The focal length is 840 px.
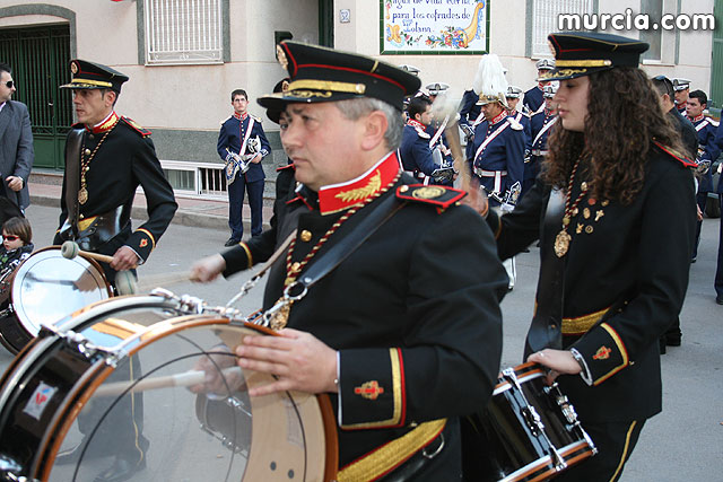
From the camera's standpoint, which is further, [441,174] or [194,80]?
[194,80]

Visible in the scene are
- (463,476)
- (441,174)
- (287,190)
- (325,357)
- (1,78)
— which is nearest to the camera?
(325,357)

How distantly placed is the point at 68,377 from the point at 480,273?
884 mm

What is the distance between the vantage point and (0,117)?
7.74 m

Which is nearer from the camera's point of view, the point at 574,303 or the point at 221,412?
the point at 221,412

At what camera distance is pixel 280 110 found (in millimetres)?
2182

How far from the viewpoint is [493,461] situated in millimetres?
2453

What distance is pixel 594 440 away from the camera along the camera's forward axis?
2.57 metres

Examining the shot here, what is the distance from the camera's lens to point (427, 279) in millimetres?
1826

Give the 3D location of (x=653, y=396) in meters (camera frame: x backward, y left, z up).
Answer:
(-2.60, -0.90, -0.48)

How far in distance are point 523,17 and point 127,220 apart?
10158 millimetres

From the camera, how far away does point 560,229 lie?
8.88 feet

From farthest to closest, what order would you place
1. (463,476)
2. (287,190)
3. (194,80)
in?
(194,80), (287,190), (463,476)

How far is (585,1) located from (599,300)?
12713 millimetres

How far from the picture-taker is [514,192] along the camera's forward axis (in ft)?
28.2

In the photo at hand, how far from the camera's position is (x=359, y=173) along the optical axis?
205cm

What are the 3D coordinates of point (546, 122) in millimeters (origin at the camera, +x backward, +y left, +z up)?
(-11133, -2439, 1566)

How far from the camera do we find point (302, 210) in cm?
230

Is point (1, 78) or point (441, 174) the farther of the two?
point (441, 174)

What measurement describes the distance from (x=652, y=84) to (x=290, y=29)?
12.0 meters

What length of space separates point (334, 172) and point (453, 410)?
2.07 feet

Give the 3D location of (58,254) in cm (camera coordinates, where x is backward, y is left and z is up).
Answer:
(-418, 150, -7)

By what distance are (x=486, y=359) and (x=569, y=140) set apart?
1277 mm
